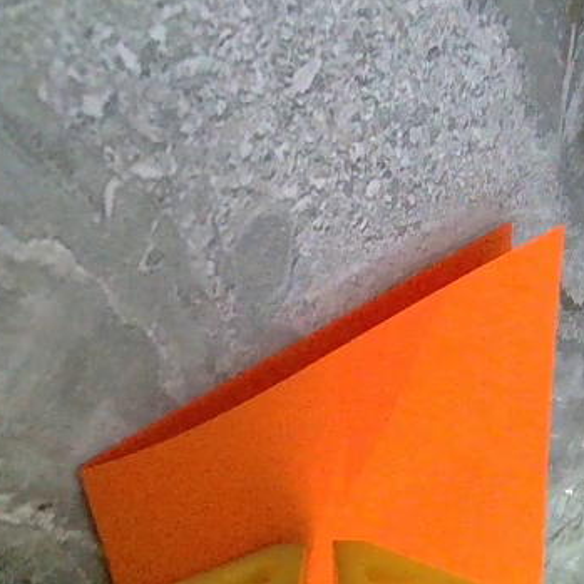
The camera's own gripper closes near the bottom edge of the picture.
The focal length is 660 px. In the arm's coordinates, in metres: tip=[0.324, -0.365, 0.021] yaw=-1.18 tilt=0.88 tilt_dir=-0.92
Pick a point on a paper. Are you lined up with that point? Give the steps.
Paper: at (399, 430)
Going straight down, the gripper lands at: (283, 561)
Offset right in the image ≈ 0.028 m
Offset up in the image ≈ 0.012 m
Image right, in the arm's axes = (cos(yaw), sin(yaw)) = (cos(-1.18), sin(-1.18)) = (0.381, -0.925)
Image up, in the arm's axes = (-sin(yaw), cos(yaw)) = (0.925, 0.381)
Move = offset right · image right + offset up · image up = 0.028 · (0.381, -0.925) + 0.012 · (0.925, 0.381) = (0.022, -0.021) m
New position = tip + move = (0.324, -0.365) + (0.022, -0.021) = (0.346, -0.386) m
Length of the move = √(0.022² + (-0.021)²) = 0.030 m
Lined up (within 0.02 m)? 0.030 ≥ 0.02, so no
